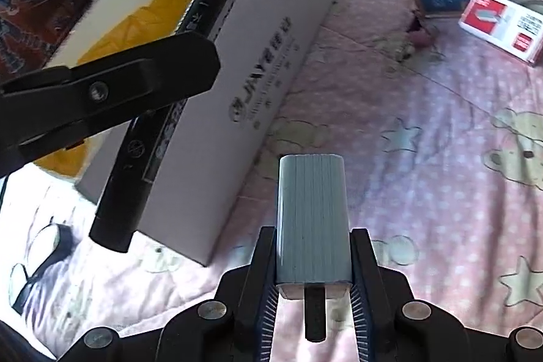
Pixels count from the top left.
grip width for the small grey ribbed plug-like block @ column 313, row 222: 2 cm
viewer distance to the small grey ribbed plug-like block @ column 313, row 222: 11 cm
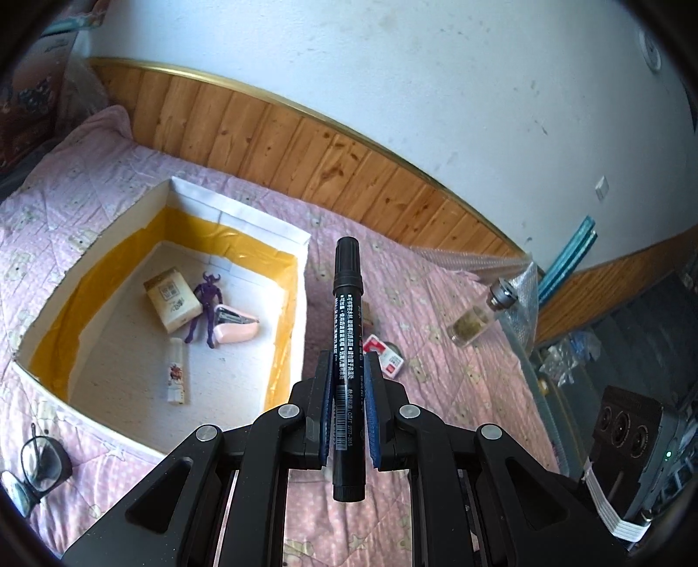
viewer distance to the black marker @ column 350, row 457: 9 cm
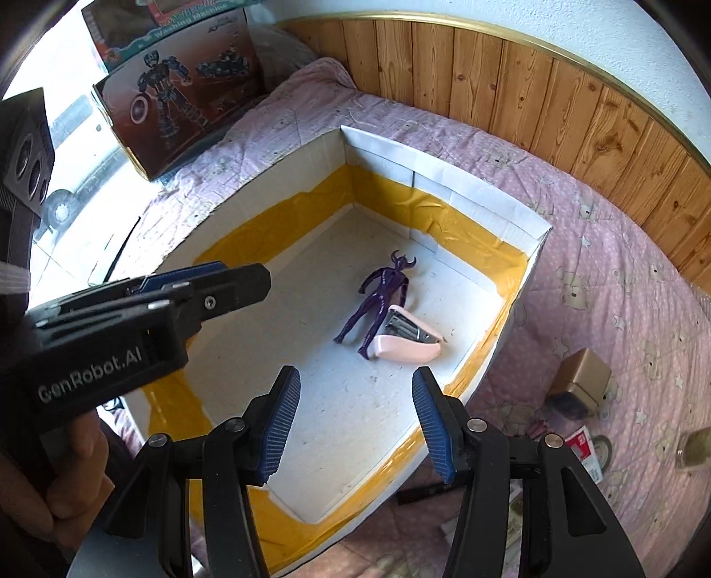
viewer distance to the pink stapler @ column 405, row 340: 23 cm
